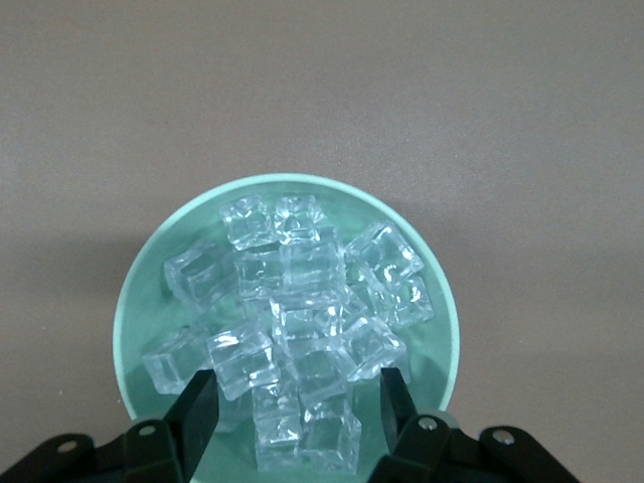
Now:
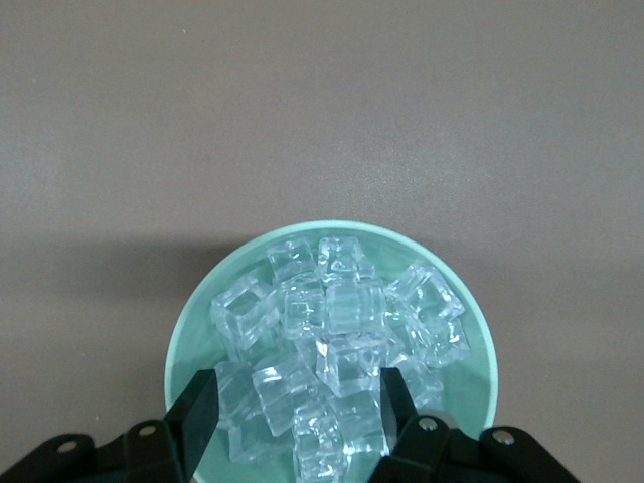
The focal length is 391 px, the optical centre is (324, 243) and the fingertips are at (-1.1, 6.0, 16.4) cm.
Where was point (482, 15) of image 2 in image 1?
out of view
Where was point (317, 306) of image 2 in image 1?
[273, 268]
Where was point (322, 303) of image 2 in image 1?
[278, 263]
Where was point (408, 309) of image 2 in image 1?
[364, 266]
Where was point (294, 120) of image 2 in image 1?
[253, 80]
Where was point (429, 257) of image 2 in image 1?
[391, 215]
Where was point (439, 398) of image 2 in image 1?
[402, 361]
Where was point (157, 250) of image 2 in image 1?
[116, 219]
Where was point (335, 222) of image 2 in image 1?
[292, 176]
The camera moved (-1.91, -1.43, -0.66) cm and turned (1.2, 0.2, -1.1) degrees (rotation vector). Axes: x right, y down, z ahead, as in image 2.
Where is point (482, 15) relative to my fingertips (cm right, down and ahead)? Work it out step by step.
In image 1: out of view, so can't triangulate
Depth ≈ 20.4 cm
Right of the camera ≈ 8.4 cm
Down from the camera ≈ -12.0 cm
Offset = (right, down, depth) - fingertips = (8.4, -12.0, 20.4) - (-1.1, 6.0, 16.4) = (9.5, -18.0, 4.0) cm
Between the fingers? no
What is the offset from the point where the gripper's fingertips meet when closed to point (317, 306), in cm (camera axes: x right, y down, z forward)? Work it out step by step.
In image 1: (273, 268)
Lens distortion: small
Corrected for the turn = (273, 268) rotated by (-1.2, -0.2, 1.1) degrees = (271, 275)
Shift in x = 271 - 317 = -46 px
Pixels from centre = 271 - 324 = -53 px
Depth = (focal length · move right - pixels from centre · move ahead) / shift = (391 · (-1.91) - (-53) · (-0.66)) / (-46) = (-746.81 - 34.98) / (-46) = -781.79 / (-46) = 17.0 cm
Right of the camera = (x - centre x) · depth / focal length = (317 - 324) · 17.0 / 391 = -0.3 cm
Down from the camera = (y - centre y) · depth / focal length = (306 - 243) · 17.0 / 391 = 2.7 cm
Offset = (right, down, depth) - fingertips = (-0.3, 2.7, 17.0) - (-1.1, 6.0, 16.4) = (0.8, -3.3, 0.6) cm
Between the fingers? no
